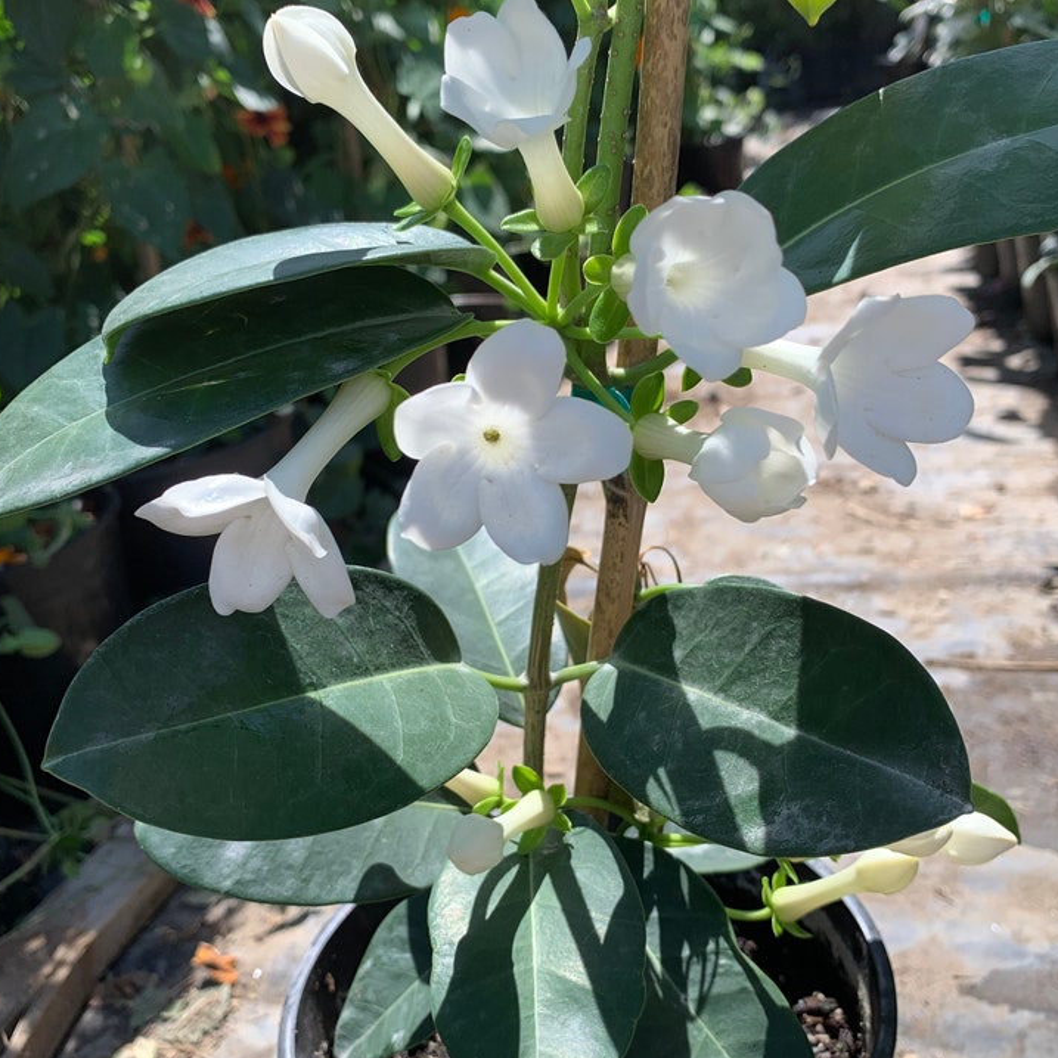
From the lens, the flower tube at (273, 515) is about 344 millimetres away.
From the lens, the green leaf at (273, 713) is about 377 millimetres away.
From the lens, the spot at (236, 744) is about 370 millimetres away.
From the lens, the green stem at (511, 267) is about 368 millimetres away.
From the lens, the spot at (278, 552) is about 346 millimetres away.
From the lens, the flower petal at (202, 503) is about 334 millimetres away.
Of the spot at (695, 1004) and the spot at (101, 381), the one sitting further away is the spot at (695, 1004).
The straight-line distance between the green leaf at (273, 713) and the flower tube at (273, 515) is 52 millimetres.
